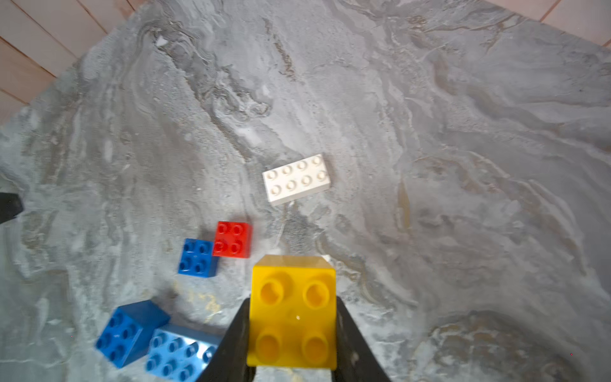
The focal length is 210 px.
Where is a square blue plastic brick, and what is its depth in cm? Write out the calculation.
Pixel: (197, 257)
Endpoints: (181, 255), (218, 261)
Size in the image = sqrt((218 - 181)**2 + (261 - 255)**2) = 37 px
Actual size ~ 3.6 cm
Depth = focal length * actual size / size in the image = 210 * 3.6 / 37 = 20.4 cm
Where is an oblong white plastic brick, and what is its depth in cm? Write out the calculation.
Pixel: (296, 179)
Endpoints: (265, 190), (327, 170)
Size in the image = sqrt((327 - 265)**2 + (190 - 170)**2) = 65 px
Actual size ~ 6.6 cm
Depth = focal length * actual size / size in the image = 210 * 6.6 / 65 = 21.3 cm
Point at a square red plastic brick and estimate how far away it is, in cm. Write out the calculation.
Pixel: (233, 239)
Endpoints: (215, 238), (251, 241)
Size in the image = sqrt((251 - 215)**2 + (241 - 238)**2) = 36 px
Actual size ~ 3.6 cm
Depth = focal length * actual size / size in the image = 210 * 3.6 / 36 = 21.0 cm
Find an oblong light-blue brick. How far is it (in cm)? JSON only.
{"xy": [178, 354], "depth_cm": 19.5}
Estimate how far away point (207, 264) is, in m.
0.21
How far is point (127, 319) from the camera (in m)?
0.19
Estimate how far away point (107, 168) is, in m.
0.28
